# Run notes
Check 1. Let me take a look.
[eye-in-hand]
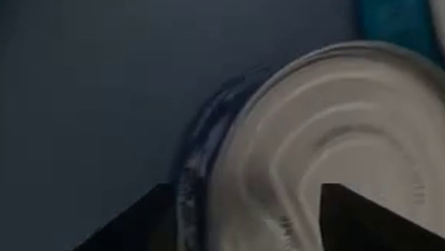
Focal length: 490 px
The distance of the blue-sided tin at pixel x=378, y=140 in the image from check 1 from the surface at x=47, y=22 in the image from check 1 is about 8.8 centimeters.
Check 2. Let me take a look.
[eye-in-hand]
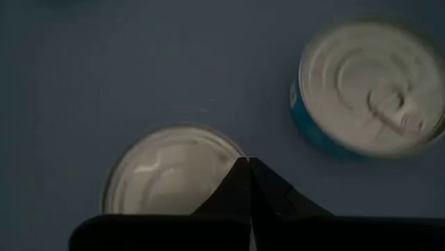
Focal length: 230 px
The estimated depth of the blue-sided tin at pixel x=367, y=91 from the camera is 12.9 centimeters.
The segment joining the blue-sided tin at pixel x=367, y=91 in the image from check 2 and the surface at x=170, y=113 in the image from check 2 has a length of 12.8 centimeters.
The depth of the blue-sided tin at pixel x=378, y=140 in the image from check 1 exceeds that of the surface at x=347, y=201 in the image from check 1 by 2.8 centimeters.
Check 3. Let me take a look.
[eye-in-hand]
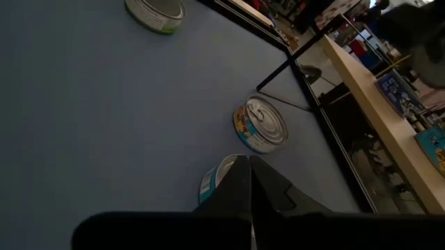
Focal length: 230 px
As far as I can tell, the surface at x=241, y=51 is 48.2 centimeters from the camera.
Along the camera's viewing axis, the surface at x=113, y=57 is 26.0 centimeters out.
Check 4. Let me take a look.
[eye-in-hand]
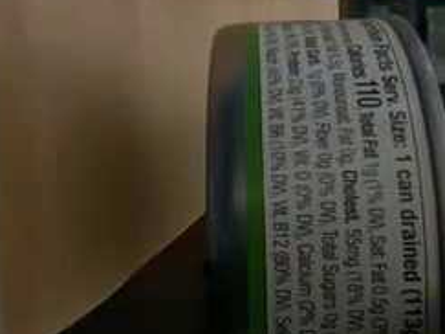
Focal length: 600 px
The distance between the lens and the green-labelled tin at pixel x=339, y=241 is 7.6 centimeters.
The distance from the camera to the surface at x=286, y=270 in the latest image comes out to 7.7 centimeters.
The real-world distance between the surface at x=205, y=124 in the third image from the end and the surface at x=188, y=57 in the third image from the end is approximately 5.5 centimeters.
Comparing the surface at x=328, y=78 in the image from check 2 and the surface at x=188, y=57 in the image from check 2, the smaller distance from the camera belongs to the surface at x=328, y=78 in the image from check 2.
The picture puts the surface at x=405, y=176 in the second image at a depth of 14.4 centimeters.
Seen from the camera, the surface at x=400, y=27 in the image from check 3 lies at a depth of 25.7 centimeters.
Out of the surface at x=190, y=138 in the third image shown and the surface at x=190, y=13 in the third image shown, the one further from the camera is the surface at x=190, y=13 in the third image shown.
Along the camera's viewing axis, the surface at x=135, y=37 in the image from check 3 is 30.1 centimeters out.
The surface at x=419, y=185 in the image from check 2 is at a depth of 14.2 centimeters.
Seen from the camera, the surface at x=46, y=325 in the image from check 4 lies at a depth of 12.5 centimeters.
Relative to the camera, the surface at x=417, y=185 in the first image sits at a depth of 12.8 centimeters.
